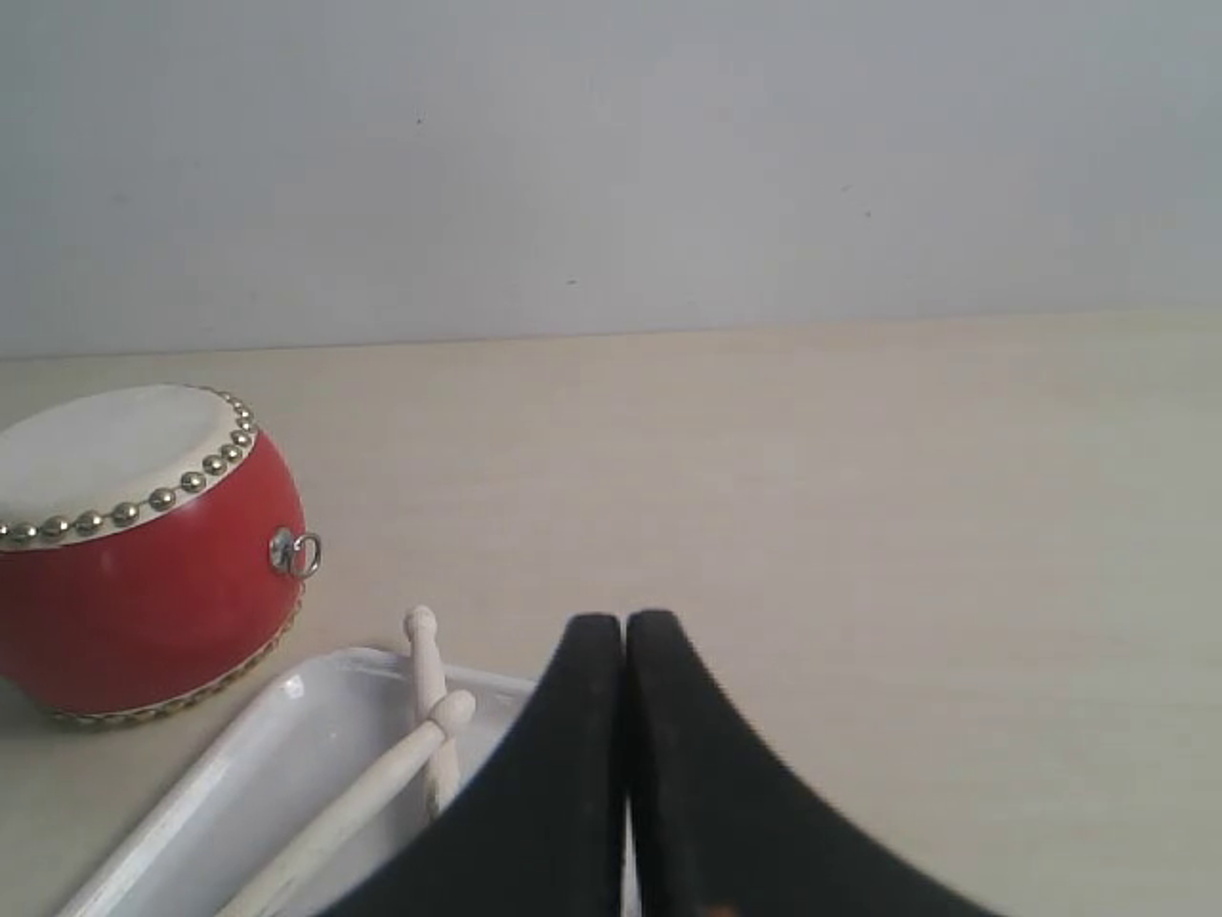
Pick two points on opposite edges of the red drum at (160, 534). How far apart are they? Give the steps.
Real size ~ 13.6 cm
Opposite edges: (160, 386), (160, 713)
Size in pixels = 713 - 386 = 327 px
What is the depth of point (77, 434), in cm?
38.4
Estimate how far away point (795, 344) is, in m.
0.649
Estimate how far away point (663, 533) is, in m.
0.469
